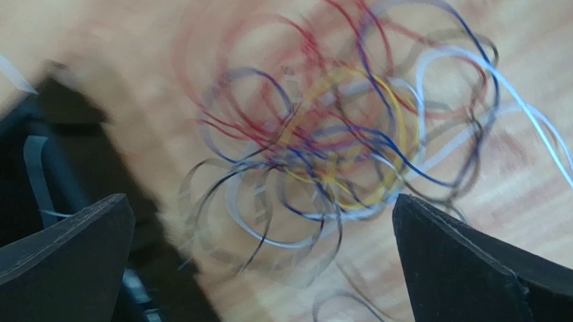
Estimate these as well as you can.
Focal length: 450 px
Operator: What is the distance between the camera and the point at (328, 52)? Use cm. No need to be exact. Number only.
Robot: 33
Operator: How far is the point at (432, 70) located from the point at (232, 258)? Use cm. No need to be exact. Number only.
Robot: 21
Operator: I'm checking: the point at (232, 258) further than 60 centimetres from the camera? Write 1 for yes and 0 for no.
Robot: 0
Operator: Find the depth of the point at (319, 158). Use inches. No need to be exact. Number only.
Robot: 14
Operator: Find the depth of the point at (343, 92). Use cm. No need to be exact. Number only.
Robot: 33
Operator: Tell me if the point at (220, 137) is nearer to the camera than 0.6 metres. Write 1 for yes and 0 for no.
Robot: 1
